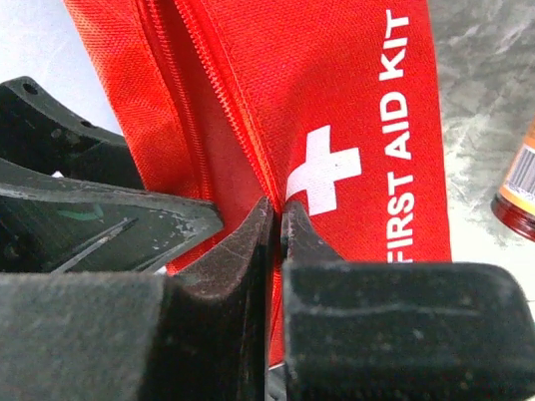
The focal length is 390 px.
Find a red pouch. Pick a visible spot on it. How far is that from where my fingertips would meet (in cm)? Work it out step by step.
Where the fingertips would meet: pixel (289, 203), depth ≈ 14.9 cm
Red pouch: pixel (267, 69), depth ≈ 12.6 cm
Ahead = object depth - fingertip depth = 12.6 - 14.9 = -2.3 cm
Right of the fingertips ≈ -0.7 cm
Down from the fingertips ≈ -4.6 cm
Total distance = sqrt(ahead^2 + right^2 + down^2) = sqrt((-2.3)^2 + (-0.7)^2 + (-4.6)^2) = 5.2 cm
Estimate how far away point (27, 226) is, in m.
0.15
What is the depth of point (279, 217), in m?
0.12
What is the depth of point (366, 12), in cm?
13.9
